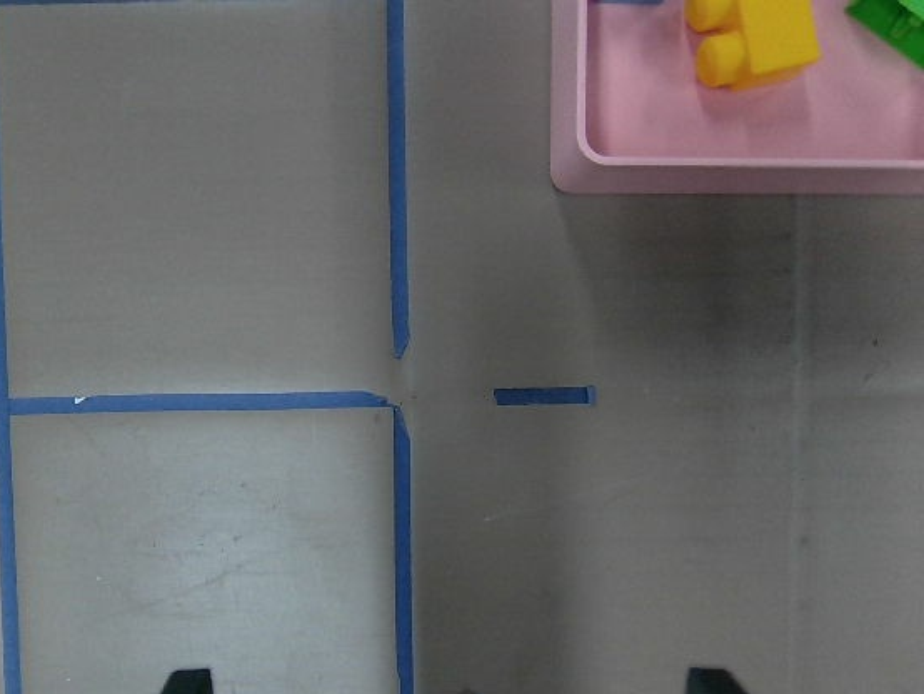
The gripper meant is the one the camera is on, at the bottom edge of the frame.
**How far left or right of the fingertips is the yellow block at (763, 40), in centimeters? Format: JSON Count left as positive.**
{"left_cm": -18.4}

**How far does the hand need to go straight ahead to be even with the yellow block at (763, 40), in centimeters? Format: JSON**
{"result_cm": 28.5}

